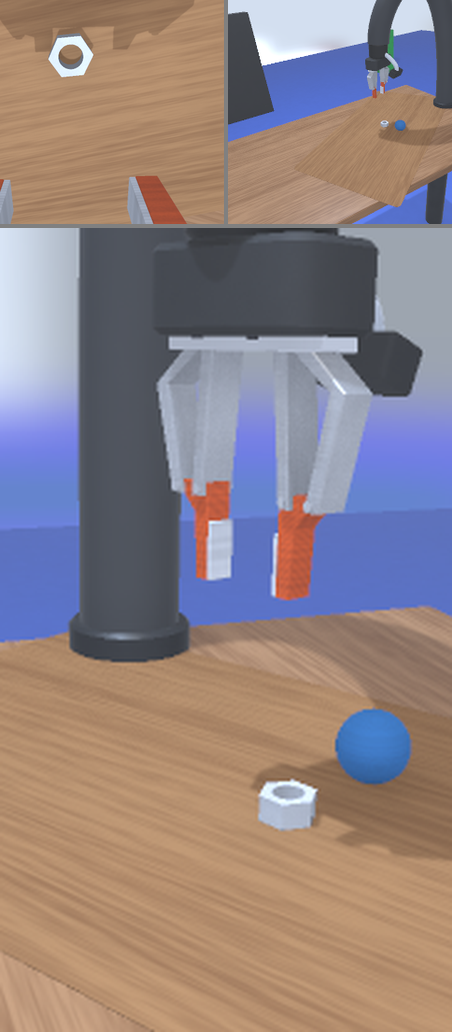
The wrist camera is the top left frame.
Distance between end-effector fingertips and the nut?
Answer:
11.1 cm
